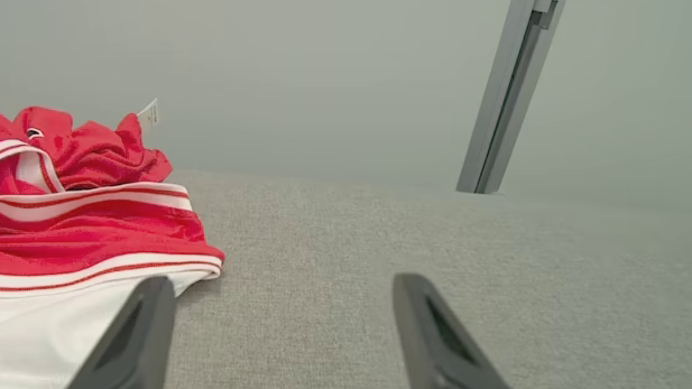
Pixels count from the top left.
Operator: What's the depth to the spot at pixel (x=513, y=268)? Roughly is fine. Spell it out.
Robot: Thirty-six centimetres.
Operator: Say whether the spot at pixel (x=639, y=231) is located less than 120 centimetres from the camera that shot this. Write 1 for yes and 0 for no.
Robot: 1
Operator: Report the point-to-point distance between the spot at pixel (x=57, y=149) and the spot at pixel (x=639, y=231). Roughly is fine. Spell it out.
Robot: Forty-five centimetres.
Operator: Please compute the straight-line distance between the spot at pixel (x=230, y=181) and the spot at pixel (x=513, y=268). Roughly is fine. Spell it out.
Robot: Twenty-three centimetres.
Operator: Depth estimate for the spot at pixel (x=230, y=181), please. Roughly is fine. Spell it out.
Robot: Forty-six centimetres.
